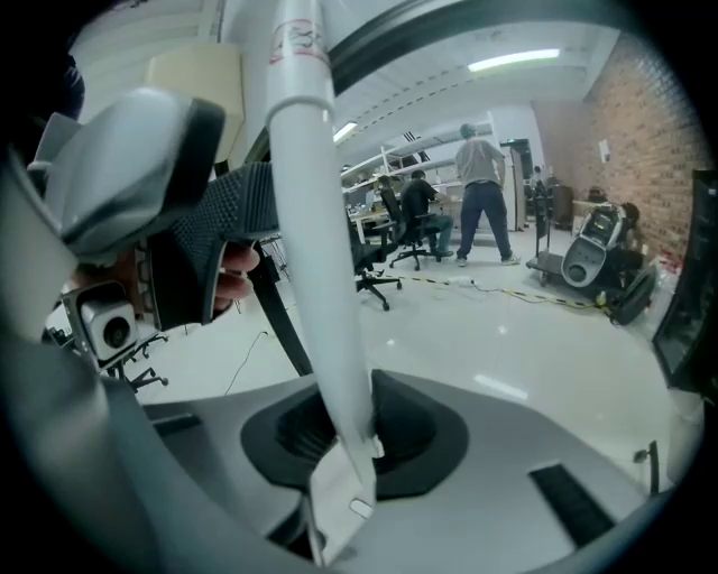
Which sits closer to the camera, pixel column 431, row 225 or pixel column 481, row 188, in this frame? pixel column 481, row 188
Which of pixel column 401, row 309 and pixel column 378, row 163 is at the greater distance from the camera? pixel column 378, row 163
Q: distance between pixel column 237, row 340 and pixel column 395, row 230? 7.2 feet
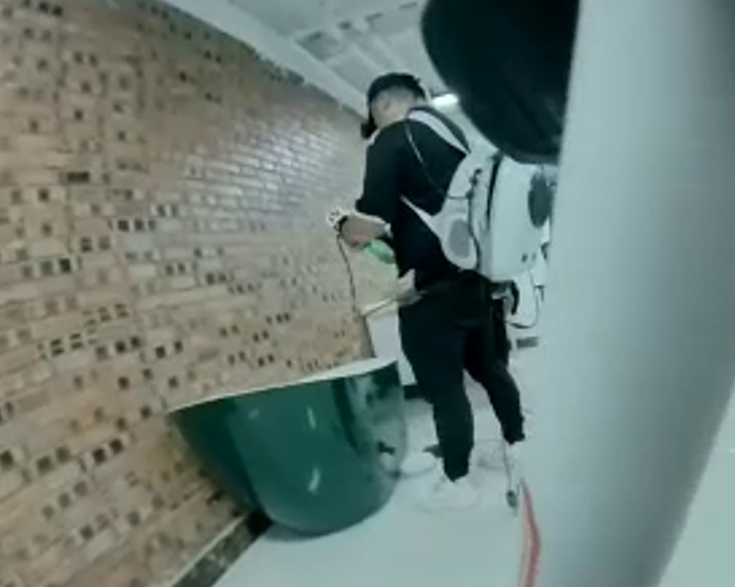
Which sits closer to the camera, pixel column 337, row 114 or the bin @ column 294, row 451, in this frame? the bin @ column 294, row 451
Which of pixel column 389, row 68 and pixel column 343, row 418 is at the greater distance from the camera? pixel column 389, row 68
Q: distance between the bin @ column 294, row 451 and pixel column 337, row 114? 9.1 feet
